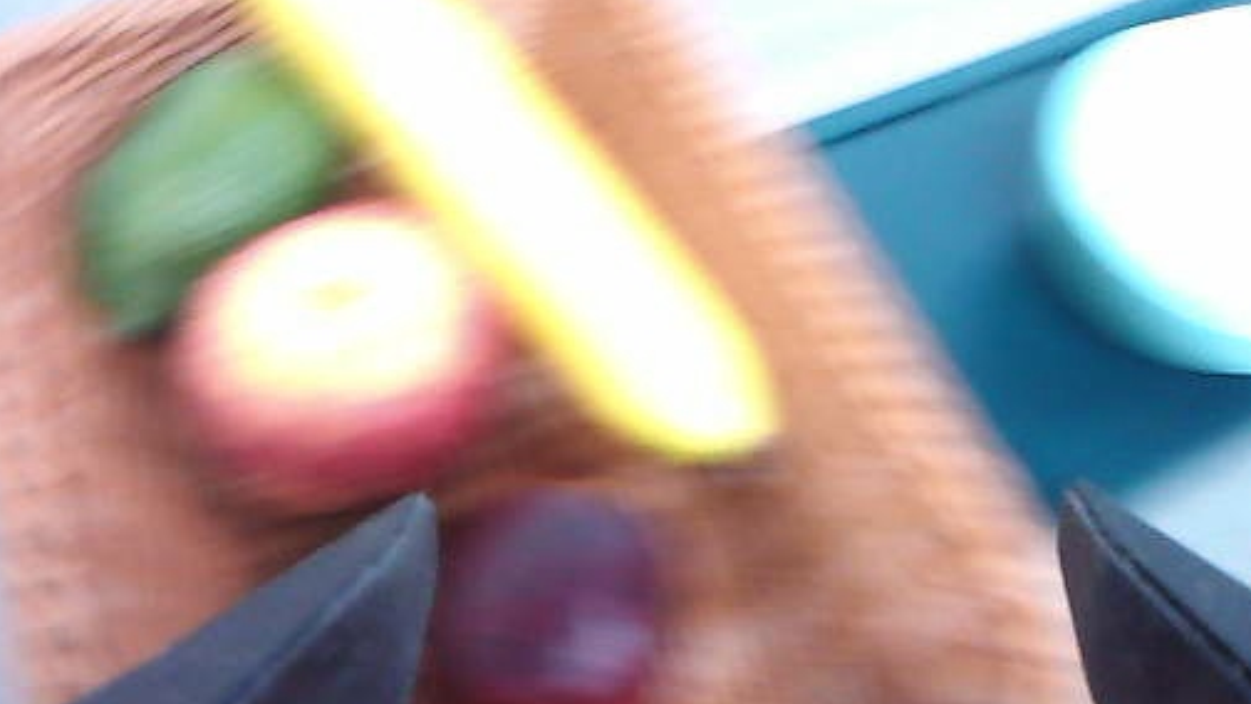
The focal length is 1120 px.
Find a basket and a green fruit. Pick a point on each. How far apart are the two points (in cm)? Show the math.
Basket: pixel (873, 677), depth ≈ 28.0 cm
Green fruit: pixel (229, 152), depth ≈ 29.9 cm
Offset across the image ≈ 21.4 cm
Depth offset = 29.9 − 28.0 = 1.9 cm
Distance = √(offset across the image² + depth offset²) = √(21.4² + 1.9²) = 21.5 cm
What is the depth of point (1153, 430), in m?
0.353
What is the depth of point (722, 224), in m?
0.314
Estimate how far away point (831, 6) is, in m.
0.447
